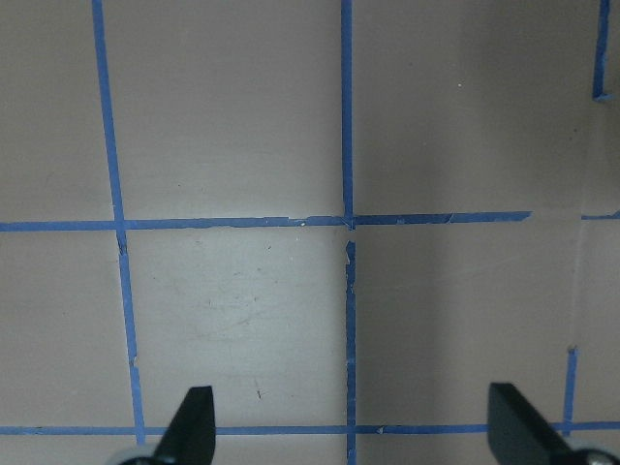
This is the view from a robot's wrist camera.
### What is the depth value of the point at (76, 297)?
19.1 inches

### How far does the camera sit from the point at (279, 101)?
17.4 inches

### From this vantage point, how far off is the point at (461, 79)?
17.2 inches

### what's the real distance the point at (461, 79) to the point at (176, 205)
12.2 inches

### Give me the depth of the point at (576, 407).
19.6 inches

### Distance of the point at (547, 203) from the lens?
18.0 inches

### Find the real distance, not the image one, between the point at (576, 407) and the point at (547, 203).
9.2 inches

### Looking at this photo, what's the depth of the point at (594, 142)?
17.5 inches

